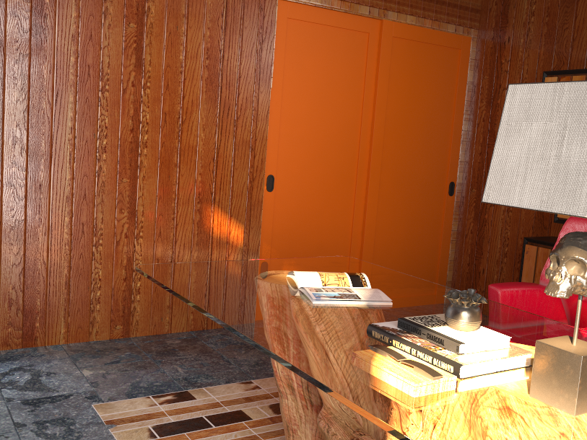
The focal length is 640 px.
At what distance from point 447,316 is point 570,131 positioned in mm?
693

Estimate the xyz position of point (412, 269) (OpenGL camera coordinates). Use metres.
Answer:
(0.90, -0.37, -4.88)

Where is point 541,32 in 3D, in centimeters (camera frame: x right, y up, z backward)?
(169, 128, -442)

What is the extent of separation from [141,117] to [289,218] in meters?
1.22

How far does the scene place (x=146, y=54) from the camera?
351 cm

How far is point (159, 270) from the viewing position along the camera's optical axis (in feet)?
8.61

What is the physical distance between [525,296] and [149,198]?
2065mm

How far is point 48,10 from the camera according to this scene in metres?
3.20

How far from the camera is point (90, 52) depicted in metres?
3.35

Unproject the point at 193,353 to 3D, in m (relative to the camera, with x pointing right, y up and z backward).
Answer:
(-0.55, -0.74, -3.52)

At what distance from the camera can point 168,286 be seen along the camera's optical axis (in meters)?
2.36

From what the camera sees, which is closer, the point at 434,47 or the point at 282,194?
the point at 282,194

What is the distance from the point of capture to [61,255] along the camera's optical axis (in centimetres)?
342

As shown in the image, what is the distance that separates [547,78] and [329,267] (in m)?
2.07

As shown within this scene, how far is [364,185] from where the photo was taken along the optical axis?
14.9 feet

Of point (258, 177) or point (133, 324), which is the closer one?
point (133, 324)

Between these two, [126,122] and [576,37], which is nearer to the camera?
[126,122]

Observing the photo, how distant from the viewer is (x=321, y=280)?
254cm

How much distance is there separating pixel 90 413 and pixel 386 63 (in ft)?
9.84

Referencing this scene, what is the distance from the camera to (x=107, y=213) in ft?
11.6

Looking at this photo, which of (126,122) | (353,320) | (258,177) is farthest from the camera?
(258,177)

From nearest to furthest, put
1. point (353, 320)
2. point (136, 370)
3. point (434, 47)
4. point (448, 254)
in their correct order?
1. point (353, 320)
2. point (136, 370)
3. point (434, 47)
4. point (448, 254)

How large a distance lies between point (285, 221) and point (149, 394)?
5.41 ft
